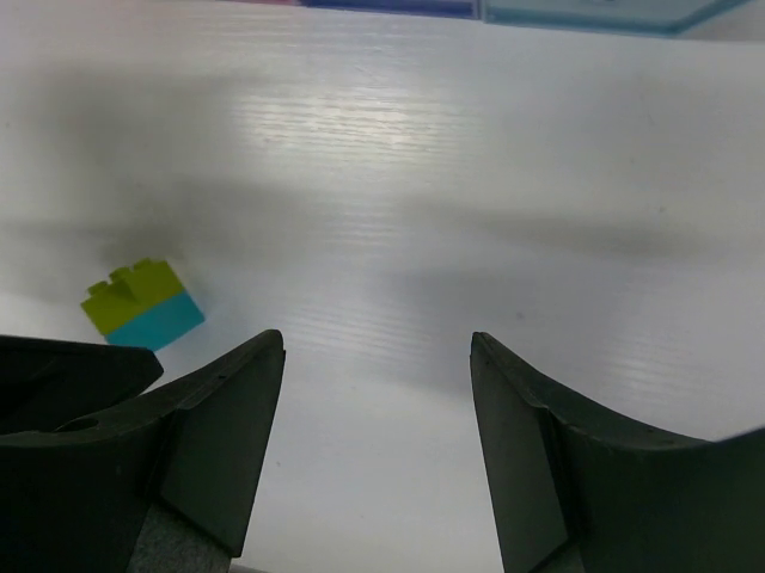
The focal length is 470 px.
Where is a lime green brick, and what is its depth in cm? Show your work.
Pixel: (136, 289)
Edge pixels: (117, 270), (141, 313)
Apparent span = sqrt((141 - 117)^2 + (313 - 270)^2) = 49 px
Real span ≈ 2.3 cm
Depth = focal length * real span / apparent span = 470 * 2.3 / 49 = 22.1 cm
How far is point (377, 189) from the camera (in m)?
0.211
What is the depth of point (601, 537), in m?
0.060
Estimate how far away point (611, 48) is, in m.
0.178
